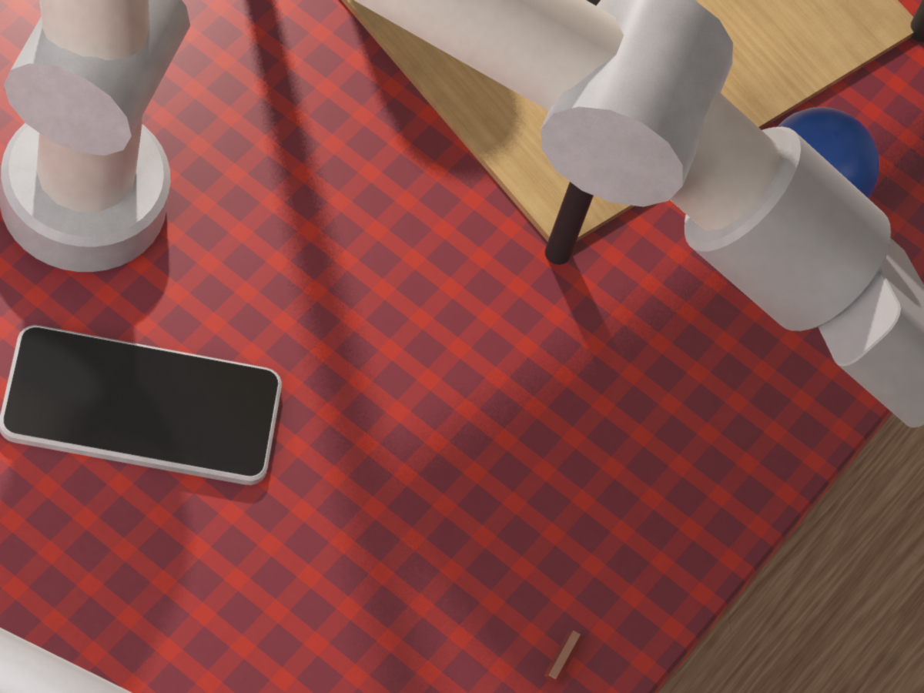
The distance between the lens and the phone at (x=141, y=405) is 5.2 feet.
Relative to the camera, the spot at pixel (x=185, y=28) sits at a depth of 5.1 feet.
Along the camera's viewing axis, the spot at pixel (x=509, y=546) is 5.3 feet out.
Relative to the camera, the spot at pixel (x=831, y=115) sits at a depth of 5.6 feet.
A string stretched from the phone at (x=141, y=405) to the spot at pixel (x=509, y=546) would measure 0.7 feet.
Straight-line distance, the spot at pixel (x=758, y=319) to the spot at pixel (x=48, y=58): 1.5 feet.
